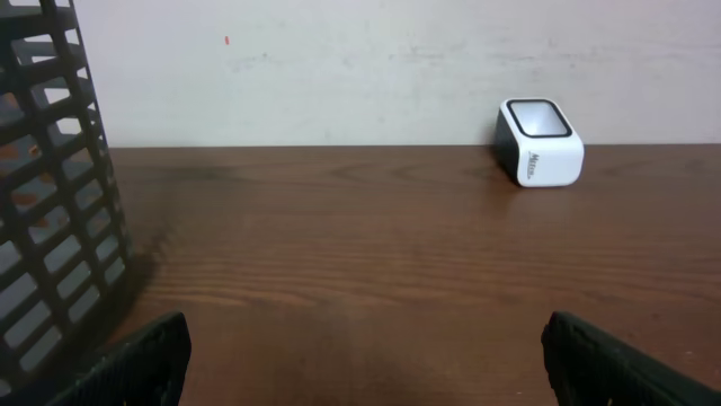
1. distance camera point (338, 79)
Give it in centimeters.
Its depth is about 53.8 cm.
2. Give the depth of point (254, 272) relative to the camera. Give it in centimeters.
34.6 cm.
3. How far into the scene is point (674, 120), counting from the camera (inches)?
Its depth is about 23.2 in.
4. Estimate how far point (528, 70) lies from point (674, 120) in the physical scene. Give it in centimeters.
27.2 cm
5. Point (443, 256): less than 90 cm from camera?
yes
